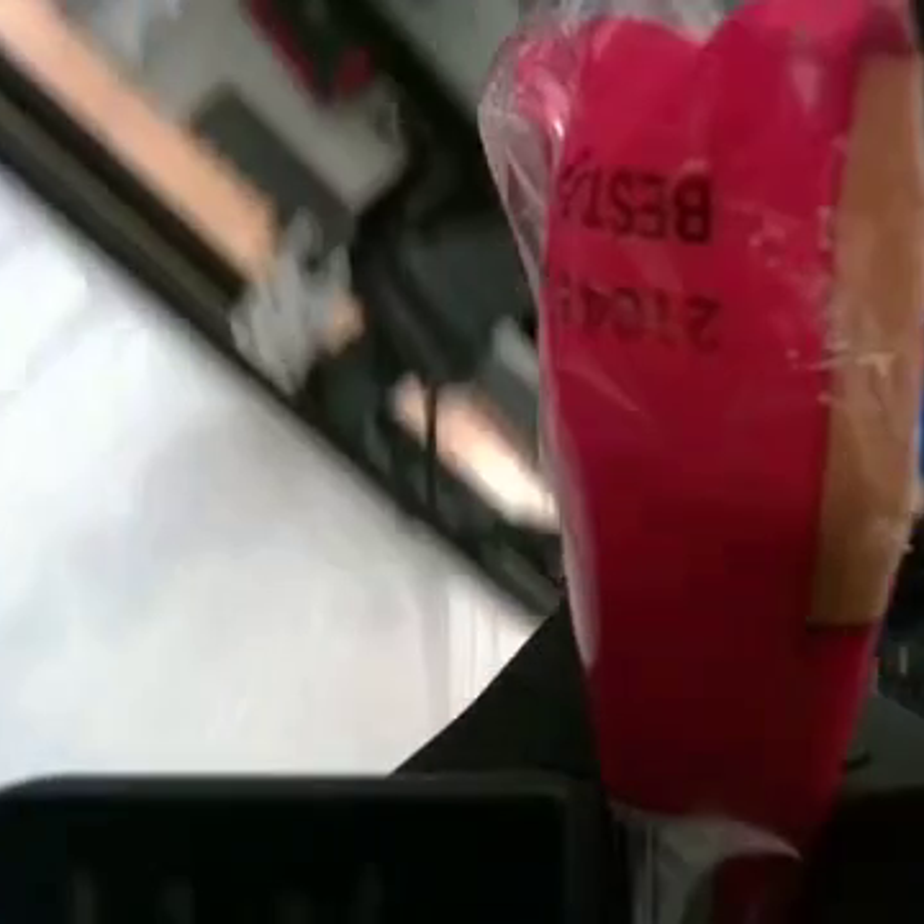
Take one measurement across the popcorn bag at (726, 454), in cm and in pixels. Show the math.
Real size ≈ 2.5 cm
Endpoints: (551, 466), (914, 443)
Size in pixels = sqrt((914 - 551)^2 + (466 - 443)^2) = 364 px
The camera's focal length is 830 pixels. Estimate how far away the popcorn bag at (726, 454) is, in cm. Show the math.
Distance = focal length * real size / size in pixels = 830 * 2.5 / 364 = 5.7 cm
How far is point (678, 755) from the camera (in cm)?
6.2
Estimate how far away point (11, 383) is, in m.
0.38
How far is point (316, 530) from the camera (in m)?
0.51
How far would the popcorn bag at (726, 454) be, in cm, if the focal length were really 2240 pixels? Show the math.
Distance = focal length * real size / size in pixels = 2240 * 2.5 / 364 = 15.4 cm
